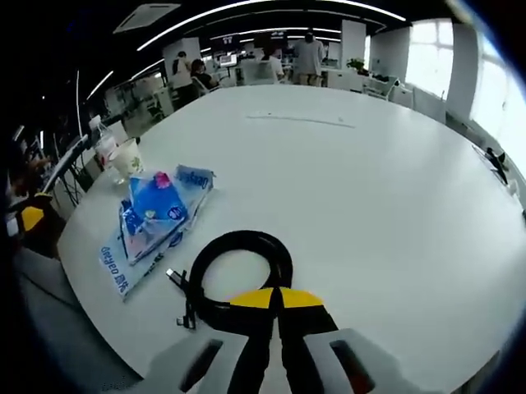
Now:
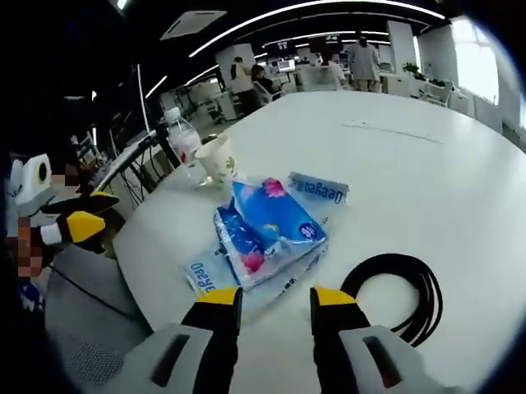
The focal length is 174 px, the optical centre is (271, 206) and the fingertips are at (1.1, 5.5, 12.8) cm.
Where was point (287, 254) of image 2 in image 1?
[156, 233]
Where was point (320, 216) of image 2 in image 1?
[189, 200]
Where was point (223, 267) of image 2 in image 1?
[121, 248]
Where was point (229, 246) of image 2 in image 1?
[125, 231]
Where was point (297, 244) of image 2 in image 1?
[160, 223]
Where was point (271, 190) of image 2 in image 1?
[160, 182]
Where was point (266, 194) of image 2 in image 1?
[156, 186]
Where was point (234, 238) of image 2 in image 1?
[128, 224]
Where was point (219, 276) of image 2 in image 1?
[118, 255]
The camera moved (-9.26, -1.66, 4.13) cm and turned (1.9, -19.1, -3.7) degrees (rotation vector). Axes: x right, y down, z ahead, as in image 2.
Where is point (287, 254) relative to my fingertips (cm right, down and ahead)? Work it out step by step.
Same point in image 1: (156, 233)
Lens distortion: too large to triangulate
Estimated depth ≈ 15.9 cm
Right of the camera ≈ 1.5 cm
Down from the camera ≈ 4.6 cm
From the fingertips = (right, down, depth) − fingertips = (1.5, 4.6, 15.9) − (1.1, 5.5, 12.8) = (0.4, -0.9, 3.1) cm
Would the fingertips close on that exact spot? no
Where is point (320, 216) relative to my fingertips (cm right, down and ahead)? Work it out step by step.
Same point in image 1: (189, 200)
Lens distortion: too large to triangulate
Estimated depth ≈ 20.2 cm
Right of the camera ≈ 5.9 cm
Down from the camera ≈ 1.2 cm
From the fingertips = (right, down, depth) − fingertips = (5.9, 1.2, 20.2) − (1.1, 5.5, 12.8) = (4.8, -4.3, 7.4) cm
Would the fingertips close on that exact spot? no
